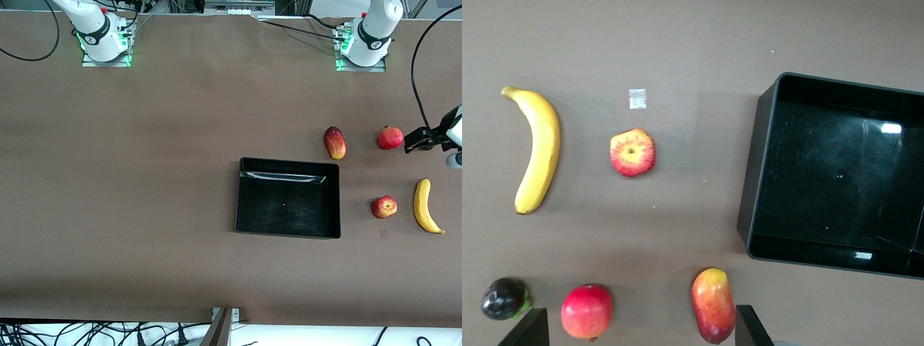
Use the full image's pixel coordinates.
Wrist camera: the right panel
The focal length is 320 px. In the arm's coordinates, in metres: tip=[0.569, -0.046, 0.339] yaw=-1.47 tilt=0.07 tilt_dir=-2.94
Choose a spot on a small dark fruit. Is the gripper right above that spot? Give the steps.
Small dark fruit: pixel (503, 299)
Where the gripper would land: (656, 199)
Gap right in the picture: about -0.231 m
Gap up in the picture: about -0.137 m
Picture right, in the arm's axes = (cos(yaw), sin(yaw)) = (cos(-1.47), sin(-1.47)) = (0.101, -0.995)
Picture up, in the arm's axes = (-sin(yaw), cos(yaw)) = (0.995, 0.101)
Move = gap right * picture right + gap up * picture up = -0.231 * (0.101, -0.995) + (-0.137) * (0.995, 0.101) = (-0.160, 0.216) m
New position = tip + move = (0.569, -0.046) + (-0.160, 0.216) = (0.409, 0.170) m
Length of the move = sqrt((-0.160)^2 + 0.216^2) = 0.269 m
Lined up (within 0.02 m)? 0.269 >= 0.02, so no
